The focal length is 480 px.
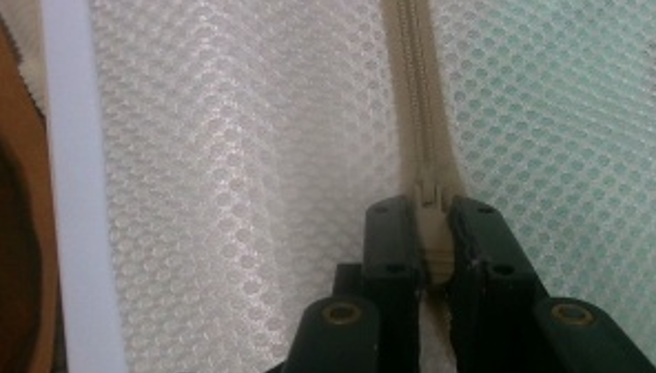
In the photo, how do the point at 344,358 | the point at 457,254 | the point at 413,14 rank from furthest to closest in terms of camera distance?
the point at 413,14, the point at 457,254, the point at 344,358

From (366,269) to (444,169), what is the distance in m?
0.034

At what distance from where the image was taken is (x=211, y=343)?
0.119 m

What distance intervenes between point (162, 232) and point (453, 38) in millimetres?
84

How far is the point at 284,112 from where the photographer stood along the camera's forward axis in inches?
5.02

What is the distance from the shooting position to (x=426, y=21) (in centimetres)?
11.0

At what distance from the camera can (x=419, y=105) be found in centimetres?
10.3

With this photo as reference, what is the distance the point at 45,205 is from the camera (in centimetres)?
19.9

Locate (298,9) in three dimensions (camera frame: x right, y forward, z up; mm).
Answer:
(-7, 132, 47)

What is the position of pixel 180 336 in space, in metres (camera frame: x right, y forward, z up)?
(-0.036, 0.120, -0.037)

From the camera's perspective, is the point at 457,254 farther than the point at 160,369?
No

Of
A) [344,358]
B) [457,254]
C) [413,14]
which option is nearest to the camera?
[344,358]

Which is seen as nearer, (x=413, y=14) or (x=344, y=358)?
(x=344, y=358)

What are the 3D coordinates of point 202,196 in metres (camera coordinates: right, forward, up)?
(-0.031, 0.124, -0.003)

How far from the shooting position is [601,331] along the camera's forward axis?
61 millimetres

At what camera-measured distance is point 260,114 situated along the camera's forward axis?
12.7cm

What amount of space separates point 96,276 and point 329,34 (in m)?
0.084

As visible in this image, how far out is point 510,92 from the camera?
12.4cm

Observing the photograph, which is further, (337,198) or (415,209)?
(337,198)

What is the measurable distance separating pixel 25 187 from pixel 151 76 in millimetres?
104

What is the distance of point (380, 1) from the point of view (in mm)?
113

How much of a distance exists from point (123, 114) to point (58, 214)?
0.095 ft
